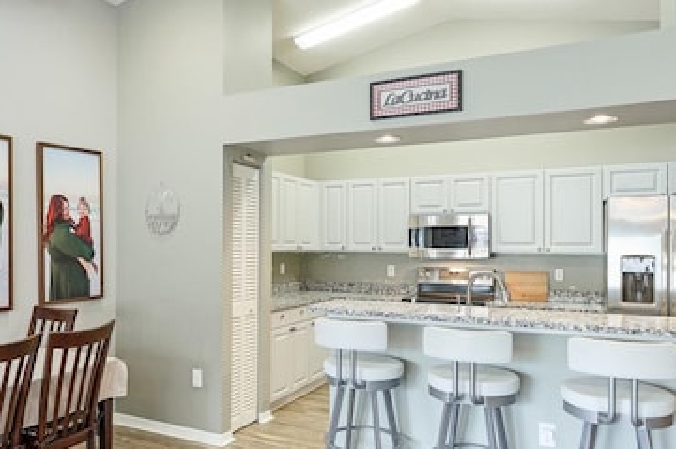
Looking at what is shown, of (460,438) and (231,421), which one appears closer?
(460,438)

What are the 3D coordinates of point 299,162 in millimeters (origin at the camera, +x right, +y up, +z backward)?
(-474, 717, -6567)

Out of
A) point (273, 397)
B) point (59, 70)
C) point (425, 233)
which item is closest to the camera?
point (59, 70)

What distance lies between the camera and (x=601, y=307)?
5.19 metres

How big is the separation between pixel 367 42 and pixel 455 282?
8.84 ft

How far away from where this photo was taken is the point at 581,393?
278 centimetres

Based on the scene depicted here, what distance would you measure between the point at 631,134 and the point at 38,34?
5.11 m

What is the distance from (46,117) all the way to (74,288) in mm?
1254

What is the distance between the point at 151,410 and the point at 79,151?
208cm

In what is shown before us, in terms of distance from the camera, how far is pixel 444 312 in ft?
11.2

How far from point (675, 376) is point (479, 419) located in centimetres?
109

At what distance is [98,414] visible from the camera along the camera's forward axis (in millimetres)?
3124

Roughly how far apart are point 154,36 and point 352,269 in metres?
3.43

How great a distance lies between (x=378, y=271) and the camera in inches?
255

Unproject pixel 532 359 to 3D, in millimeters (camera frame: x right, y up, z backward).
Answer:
(1072, -763, -3240)

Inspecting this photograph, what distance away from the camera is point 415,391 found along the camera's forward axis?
11.4 ft

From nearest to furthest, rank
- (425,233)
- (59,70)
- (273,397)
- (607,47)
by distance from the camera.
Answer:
1. (607,47)
2. (59,70)
3. (273,397)
4. (425,233)

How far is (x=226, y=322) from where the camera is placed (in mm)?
4060

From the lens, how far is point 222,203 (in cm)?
403

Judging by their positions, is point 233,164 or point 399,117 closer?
point 399,117

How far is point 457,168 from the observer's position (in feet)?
20.0

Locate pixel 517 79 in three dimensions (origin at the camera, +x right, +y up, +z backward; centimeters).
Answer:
(96, 78, -320)

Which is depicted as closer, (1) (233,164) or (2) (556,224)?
(1) (233,164)
